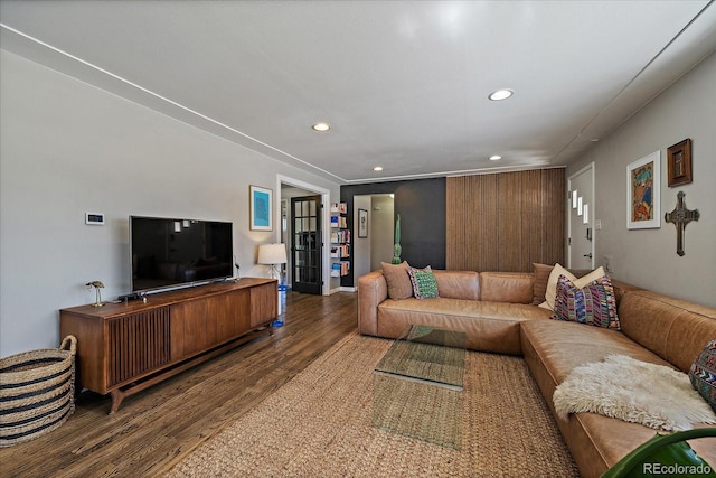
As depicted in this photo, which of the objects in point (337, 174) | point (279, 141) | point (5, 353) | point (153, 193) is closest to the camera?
point (5, 353)

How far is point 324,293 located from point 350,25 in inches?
186

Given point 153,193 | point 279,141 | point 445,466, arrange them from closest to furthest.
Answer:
1. point 445,466
2. point 153,193
3. point 279,141

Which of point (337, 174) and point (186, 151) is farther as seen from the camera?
point (337, 174)

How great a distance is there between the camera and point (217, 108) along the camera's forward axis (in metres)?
2.51

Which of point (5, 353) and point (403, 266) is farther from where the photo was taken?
point (403, 266)

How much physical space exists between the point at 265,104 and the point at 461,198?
3.83 m

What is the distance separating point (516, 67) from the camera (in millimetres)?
1943

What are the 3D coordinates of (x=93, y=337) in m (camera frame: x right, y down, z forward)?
(-1.72, 0.64, 1.87)

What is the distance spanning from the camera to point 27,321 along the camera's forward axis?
186 centimetres

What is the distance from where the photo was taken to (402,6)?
143 cm

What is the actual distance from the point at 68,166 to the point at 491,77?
3.09m

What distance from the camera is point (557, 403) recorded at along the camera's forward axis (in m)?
1.43

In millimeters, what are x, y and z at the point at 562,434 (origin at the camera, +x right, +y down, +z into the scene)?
(1157, 1109, 1631)

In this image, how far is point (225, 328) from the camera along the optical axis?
2723 millimetres

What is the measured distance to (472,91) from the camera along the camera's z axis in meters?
2.24

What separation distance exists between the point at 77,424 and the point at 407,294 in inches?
116

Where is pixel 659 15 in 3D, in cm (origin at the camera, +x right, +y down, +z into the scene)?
(156, -116, 149)

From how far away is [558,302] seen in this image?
8.55 feet

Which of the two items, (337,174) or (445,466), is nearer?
(445,466)

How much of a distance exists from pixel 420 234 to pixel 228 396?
13.8 ft

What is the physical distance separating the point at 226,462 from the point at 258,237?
2.73 m

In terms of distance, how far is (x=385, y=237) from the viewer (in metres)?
7.32
